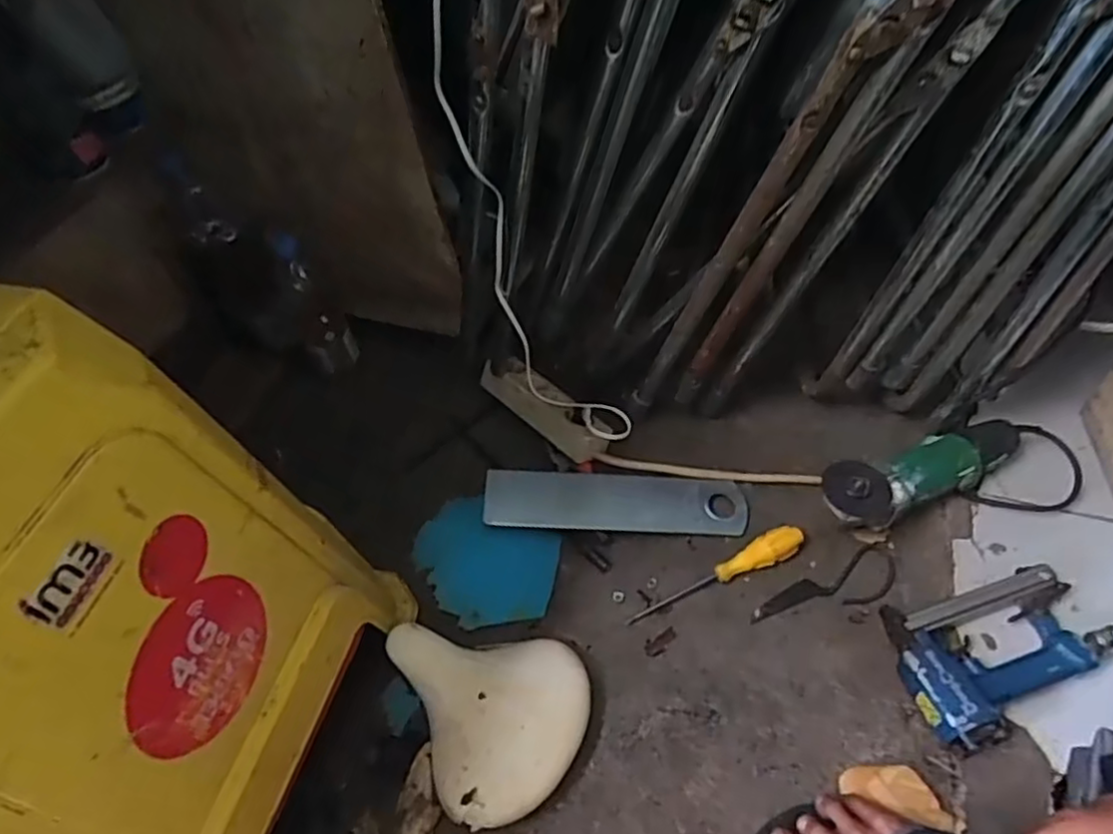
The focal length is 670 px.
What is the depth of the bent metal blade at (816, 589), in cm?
73.5
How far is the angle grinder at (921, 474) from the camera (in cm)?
77.4
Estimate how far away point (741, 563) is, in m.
0.72
